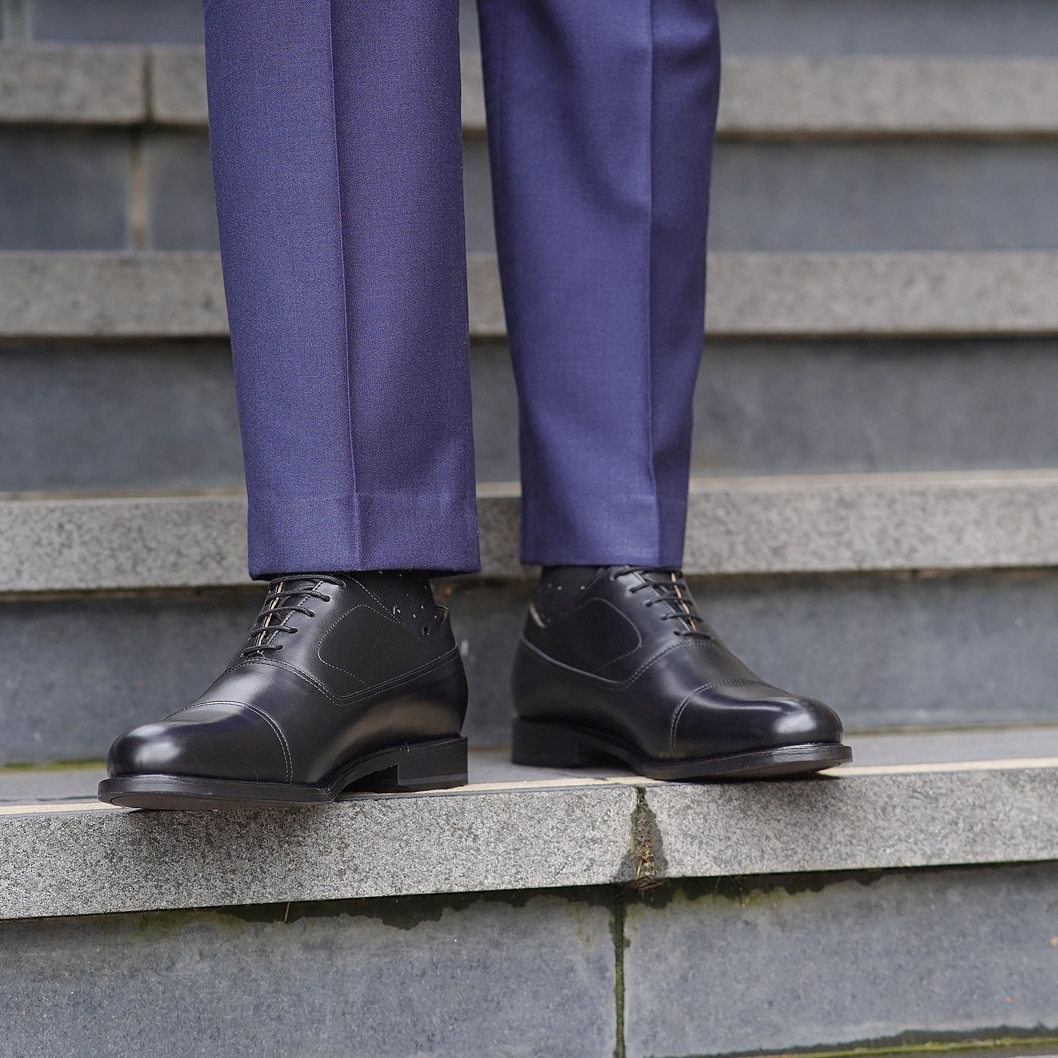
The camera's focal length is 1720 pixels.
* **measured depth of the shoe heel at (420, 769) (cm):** 116.2
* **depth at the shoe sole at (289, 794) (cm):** 105.5
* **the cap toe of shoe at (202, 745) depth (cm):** 102.2
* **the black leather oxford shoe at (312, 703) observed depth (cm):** 108.5
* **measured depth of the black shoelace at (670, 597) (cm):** 122.8
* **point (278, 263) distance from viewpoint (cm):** 110.1
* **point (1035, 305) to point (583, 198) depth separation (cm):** 35.5
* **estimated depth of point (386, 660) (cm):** 114.0
